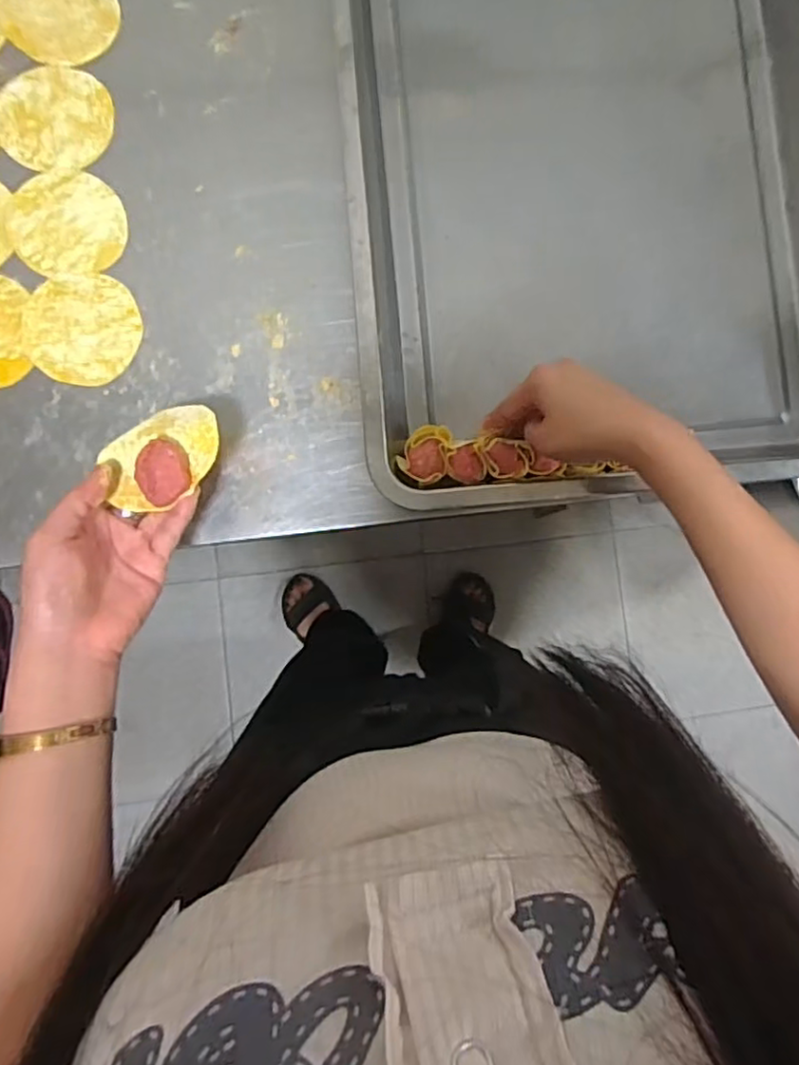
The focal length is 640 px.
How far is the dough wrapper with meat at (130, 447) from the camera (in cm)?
41.2
